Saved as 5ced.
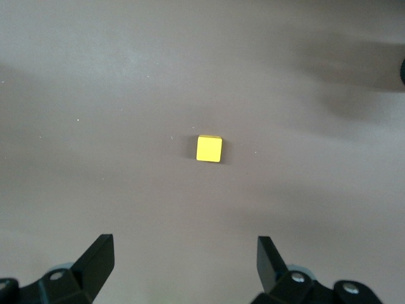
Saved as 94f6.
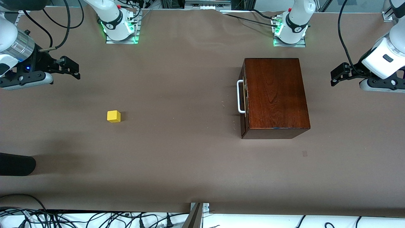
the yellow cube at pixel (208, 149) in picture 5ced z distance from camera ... 0.51 metres.
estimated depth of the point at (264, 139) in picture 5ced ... 0.55 metres.
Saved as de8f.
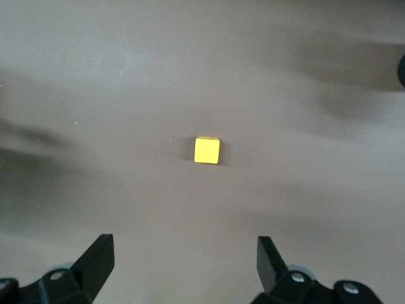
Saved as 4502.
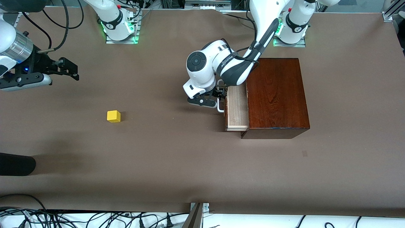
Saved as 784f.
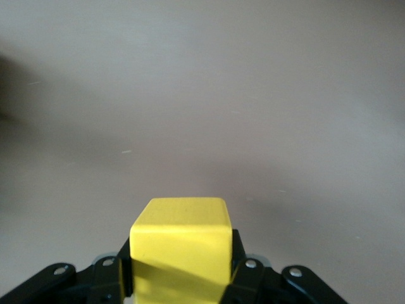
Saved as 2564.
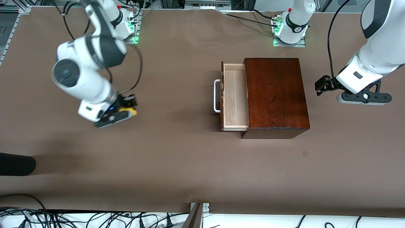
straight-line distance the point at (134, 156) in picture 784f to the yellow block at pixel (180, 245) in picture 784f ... 0.31 metres.
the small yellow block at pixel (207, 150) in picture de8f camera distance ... 0.51 metres.
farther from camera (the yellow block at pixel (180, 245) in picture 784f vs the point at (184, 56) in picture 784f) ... The point at (184, 56) in picture 784f.
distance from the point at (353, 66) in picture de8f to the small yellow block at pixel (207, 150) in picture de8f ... 0.36 metres.
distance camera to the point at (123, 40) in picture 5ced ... 0.53 metres.
